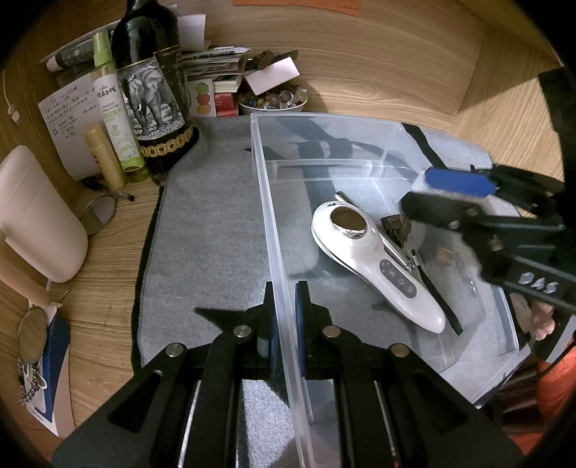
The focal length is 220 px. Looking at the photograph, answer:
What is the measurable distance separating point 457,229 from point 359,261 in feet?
0.264

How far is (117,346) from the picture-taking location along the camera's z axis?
0.134 metres

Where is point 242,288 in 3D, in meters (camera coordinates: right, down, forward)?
(-0.036, 0.045, 0.170)

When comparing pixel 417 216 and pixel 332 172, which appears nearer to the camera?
pixel 417 216

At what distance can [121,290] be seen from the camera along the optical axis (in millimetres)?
165

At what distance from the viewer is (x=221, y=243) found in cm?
19.3

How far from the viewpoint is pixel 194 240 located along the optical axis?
0.192 metres

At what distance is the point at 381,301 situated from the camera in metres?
0.170

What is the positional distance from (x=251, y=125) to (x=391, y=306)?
0.195m

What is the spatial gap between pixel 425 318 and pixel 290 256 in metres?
0.128

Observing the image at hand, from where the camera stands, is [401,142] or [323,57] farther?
[323,57]

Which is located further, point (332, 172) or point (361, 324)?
point (332, 172)

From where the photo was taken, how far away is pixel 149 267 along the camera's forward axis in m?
0.173

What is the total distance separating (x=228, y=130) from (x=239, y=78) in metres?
0.078

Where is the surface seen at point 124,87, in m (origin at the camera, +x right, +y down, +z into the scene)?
(-0.152, -0.134, 0.128)

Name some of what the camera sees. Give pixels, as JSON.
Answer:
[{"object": "clear bin", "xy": [268, 187]}]

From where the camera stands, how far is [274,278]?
0.101 meters

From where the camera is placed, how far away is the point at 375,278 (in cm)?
15.9
